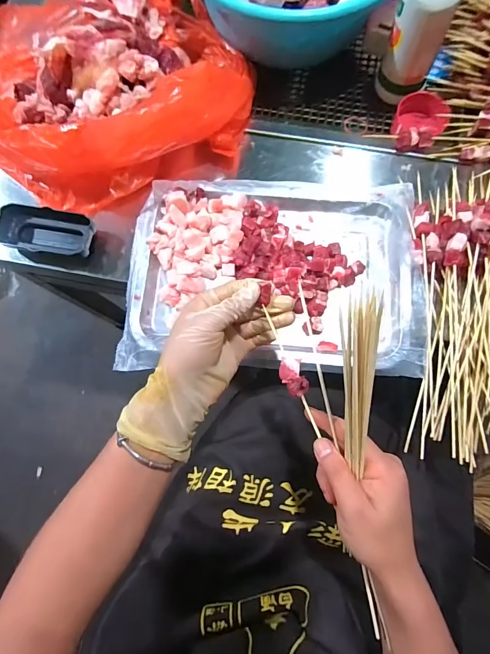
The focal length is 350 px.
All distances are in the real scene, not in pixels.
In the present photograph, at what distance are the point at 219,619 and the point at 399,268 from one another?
0.39 metres

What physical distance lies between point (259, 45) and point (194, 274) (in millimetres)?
309

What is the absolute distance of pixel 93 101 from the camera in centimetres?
42.9

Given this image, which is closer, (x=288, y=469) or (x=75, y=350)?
(x=288, y=469)

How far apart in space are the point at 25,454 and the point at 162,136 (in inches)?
35.47

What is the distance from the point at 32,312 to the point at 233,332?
887 mm

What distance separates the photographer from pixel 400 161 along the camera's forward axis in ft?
1.40

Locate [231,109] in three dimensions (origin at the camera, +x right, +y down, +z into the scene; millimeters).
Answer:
(-13, -251, 409)

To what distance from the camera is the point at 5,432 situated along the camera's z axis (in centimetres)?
93.7

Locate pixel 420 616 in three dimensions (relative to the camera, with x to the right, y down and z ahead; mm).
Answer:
(127, 209, 237)

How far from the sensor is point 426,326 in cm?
36.2

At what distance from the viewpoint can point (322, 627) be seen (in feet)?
1.04

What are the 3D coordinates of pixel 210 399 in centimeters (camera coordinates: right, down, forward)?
(-2.8, 6.1, 29.1)

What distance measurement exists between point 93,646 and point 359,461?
1.051 ft

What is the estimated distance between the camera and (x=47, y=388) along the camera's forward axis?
0.95 m

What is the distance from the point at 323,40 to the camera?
17.27 inches

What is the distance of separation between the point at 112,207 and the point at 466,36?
45.7cm

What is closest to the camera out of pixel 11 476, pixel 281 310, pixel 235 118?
pixel 281 310

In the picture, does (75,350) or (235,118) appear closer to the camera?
(235,118)

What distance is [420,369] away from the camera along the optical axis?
1.149 feet

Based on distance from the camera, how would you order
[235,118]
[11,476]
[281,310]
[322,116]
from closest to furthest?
[281,310], [235,118], [322,116], [11,476]

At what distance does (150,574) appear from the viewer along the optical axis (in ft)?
1.16
